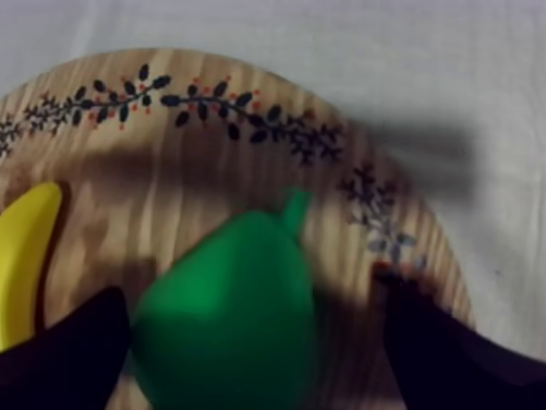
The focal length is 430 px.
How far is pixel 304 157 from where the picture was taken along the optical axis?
0.165 meters

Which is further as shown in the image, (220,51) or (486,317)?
(220,51)

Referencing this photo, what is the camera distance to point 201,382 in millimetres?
121

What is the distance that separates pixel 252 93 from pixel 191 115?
2.7 cm

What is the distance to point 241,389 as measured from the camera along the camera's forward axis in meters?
0.122

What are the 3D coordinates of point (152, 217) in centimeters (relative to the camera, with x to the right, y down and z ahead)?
(-5.1, 0.5, 17.5)

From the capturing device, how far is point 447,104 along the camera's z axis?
7.00 inches

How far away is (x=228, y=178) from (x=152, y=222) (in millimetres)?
38

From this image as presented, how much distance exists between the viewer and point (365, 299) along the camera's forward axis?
0.159 m

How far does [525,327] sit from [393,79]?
0.426 ft

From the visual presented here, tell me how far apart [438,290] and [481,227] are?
0.040m

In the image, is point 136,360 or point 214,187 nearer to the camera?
point 136,360

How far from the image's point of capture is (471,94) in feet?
0.584

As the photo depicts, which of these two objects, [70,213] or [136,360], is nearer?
[136,360]

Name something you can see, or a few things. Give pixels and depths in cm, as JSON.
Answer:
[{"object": "pear", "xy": [227, 311], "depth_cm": 12.5}]

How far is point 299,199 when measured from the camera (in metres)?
0.159

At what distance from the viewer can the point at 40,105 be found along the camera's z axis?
177mm

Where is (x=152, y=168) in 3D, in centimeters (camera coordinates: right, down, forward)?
(-5.1, -1.5, 17.4)
